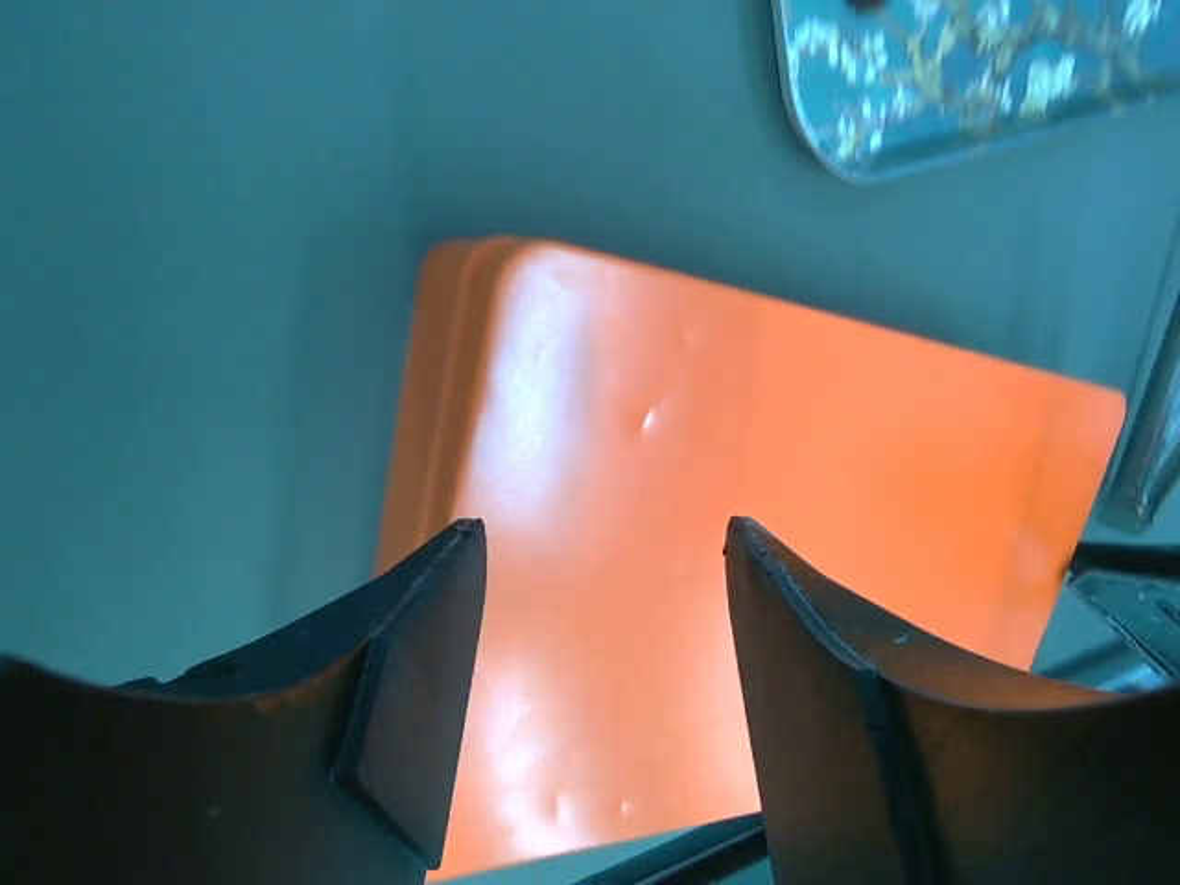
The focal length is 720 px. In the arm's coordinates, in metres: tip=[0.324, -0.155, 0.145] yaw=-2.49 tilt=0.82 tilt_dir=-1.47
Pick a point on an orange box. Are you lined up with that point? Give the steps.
Orange box: at (603, 406)
Where the gripper would land, going straight down: (498, 474)
Gap right in the image ≈ 0.033 m
Gap up in the image ≈ 0.017 m
Image right, in the arm's axes = (cos(yaw), sin(yaw)) = (cos(-2.49), sin(-2.49)) = (-0.795, -0.606)
Image up, in the arm's axes = (-sin(yaw), cos(yaw)) = (0.606, -0.795)
Move = gap right × image right + gap up × image up = 0.033 × (-0.795, -0.606) + 0.017 × (0.606, -0.795) = (-0.016, -0.034) m
Goal = tip + move = (0.324, -0.155) + (-0.016, -0.034) = (0.308, -0.189) m
Distance to move = √((-0.016)² + (-0.034)²) = 0.038 m
Lined up (within 0.02 m)? 0.038 ≥ 0.02, so no
